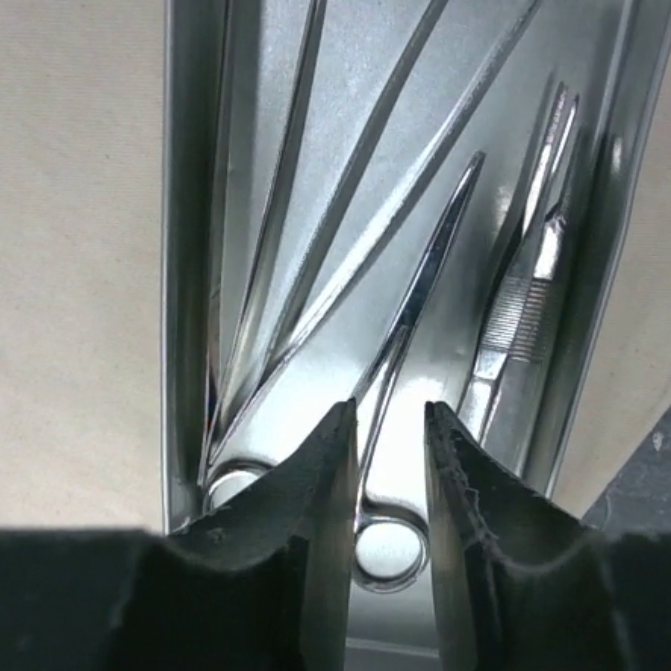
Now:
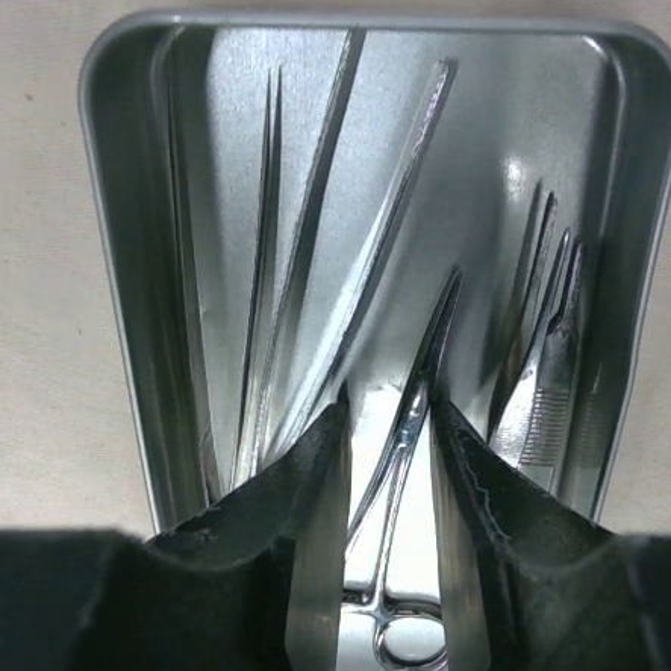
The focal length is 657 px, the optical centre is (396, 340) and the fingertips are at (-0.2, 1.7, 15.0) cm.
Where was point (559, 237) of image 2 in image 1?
[565, 121]
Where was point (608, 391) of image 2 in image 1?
[599, 266]
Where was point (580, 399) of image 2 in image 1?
[572, 284]
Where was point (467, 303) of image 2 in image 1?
[477, 184]
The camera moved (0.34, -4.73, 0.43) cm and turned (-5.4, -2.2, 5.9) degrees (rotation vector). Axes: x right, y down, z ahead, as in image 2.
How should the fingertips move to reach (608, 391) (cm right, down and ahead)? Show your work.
In image 1: (599, 266)
Lens distortion: small
Without the rotation = (599, 266) rotated by (5.4, 2.2, -5.9) degrees = (618, 179)
Parallax in y = 179 - 391 = -212 px
Pixels from centre = 179 - 340 = -161 px
Depth = (focal length * move down - pixels from centre * move ahead) / parallax = (657 * (-4.73) - (-161) * 0.43) / (-212) = (-3107.61 - (-69.23)) / (-212) = -3038.38 / (-212) = 14.3 cm
Right of the camera = (x - centre x) * depth / focal length = (608 - 396) * 14.3 / 657 = 4.6 cm
Down from the camera = (y - centre y) * depth / focal length = (391 - 340) * 14.3 / 657 = 1.1 cm
Offset = (right, down, depth) - fingertips = (4.6, 1.1, 14.3) - (-0.2, 1.7, 15.0) = (4.8, -0.6, -0.7) cm
Between the fingers? maybe
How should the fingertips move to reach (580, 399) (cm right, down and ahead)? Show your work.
In image 1: (572, 284)
Lens distortion: small
Without the rotation = (572, 284) rotated by (5.4, 2.2, -5.9) degrees = (592, 200)
Parallax in y = 200 - 399 = -199 px
Pixels from centre = 200 - 340 = -140 px
Depth = (focal length * move down - pixels from centre * move ahead) / parallax = (657 * (-4.73) - (-140) * 0.43) / (-199) = (-3107.61 - (-60.2)) / (-199) = -3047.41 / (-199) = 15.3 cm
Right of the camera = (x - centre x) * depth / focal length = (580 - 396) * 15.3 / 657 = 4.3 cm
Down from the camera = (y - centre y) * depth / focal length = (399 - 340) * 15.3 / 657 = 1.4 cm
Offset = (right, down, depth) - fingertips = (4.3, 1.4, 15.3) - (-0.2, 1.7, 15.0) = (4.5, -0.3, 0.3) cm
Between the fingers? maybe
